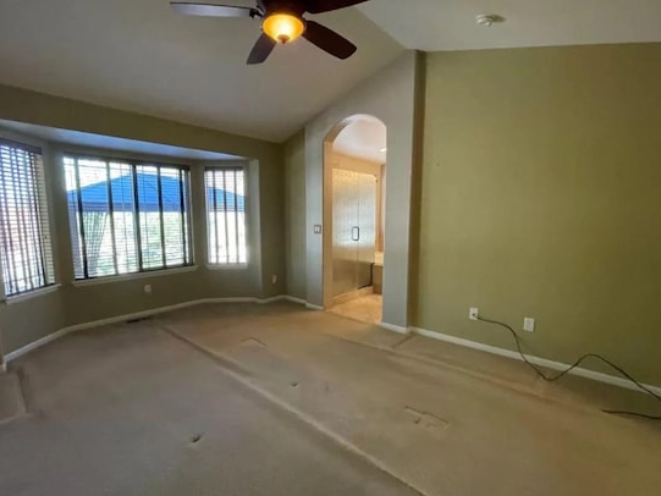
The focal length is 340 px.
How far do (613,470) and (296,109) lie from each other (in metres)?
4.24

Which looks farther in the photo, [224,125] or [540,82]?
[224,125]

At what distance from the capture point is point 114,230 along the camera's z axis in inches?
167

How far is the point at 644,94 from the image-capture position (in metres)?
2.64

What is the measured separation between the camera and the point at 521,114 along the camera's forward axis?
3152mm

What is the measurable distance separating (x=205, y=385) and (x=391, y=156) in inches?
115

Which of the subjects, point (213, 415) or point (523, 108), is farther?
point (523, 108)

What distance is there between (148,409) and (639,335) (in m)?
3.77

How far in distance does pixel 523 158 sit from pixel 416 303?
1.80 metres

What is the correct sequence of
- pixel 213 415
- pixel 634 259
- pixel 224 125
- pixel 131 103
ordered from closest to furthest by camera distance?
pixel 213 415
pixel 634 259
pixel 131 103
pixel 224 125

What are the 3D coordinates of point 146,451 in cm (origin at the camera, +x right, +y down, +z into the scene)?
(-110, 121, 197)

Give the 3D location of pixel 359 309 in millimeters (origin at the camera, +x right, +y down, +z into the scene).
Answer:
(403, 877, 4845)

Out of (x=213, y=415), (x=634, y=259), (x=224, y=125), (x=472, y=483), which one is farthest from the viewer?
(x=224, y=125)

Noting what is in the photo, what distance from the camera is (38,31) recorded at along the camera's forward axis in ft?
7.72

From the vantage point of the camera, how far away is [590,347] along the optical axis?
2.97 m

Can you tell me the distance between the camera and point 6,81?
2.75m

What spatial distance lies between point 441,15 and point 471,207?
1684 mm

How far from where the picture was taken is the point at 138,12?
95.1 inches

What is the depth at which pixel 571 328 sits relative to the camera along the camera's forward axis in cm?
305

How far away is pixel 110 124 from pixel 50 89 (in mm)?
540

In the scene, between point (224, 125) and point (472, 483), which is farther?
point (224, 125)

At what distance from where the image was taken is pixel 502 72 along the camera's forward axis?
127 inches

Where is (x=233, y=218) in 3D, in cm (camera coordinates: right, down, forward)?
(-147, -45, 511)
